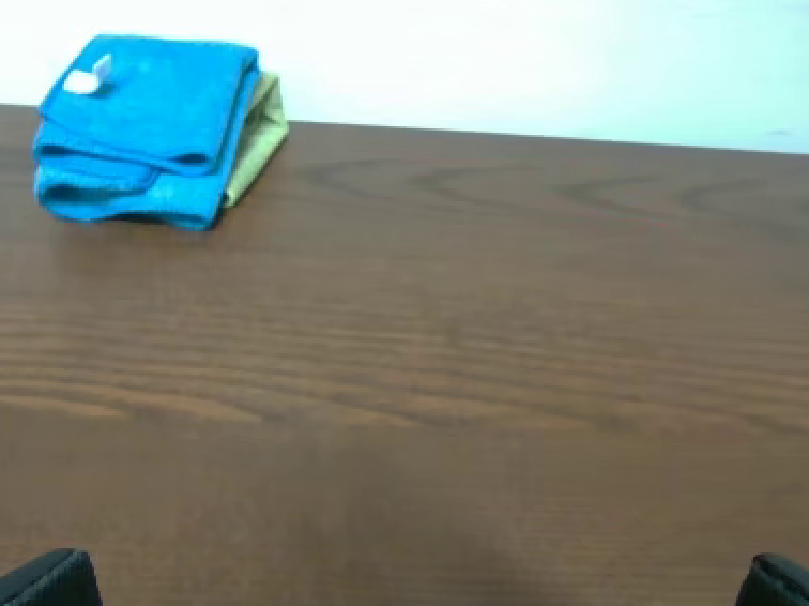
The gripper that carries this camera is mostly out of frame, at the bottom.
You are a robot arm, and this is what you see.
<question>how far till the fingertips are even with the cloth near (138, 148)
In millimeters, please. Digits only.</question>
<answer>365</answer>
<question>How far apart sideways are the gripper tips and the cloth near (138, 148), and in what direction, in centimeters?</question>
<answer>left: 16.9</answer>
